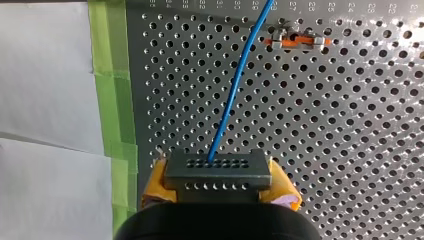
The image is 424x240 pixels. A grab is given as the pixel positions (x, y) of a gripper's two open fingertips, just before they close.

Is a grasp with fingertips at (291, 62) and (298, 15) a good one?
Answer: Yes

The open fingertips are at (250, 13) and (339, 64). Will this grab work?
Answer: Yes

